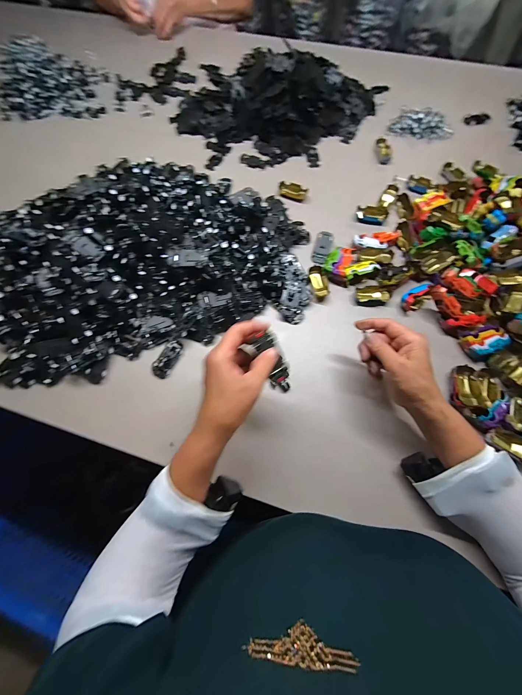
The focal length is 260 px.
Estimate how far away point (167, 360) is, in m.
0.426
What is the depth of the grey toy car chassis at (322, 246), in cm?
50.9
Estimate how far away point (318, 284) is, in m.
0.470
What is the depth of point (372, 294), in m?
0.461
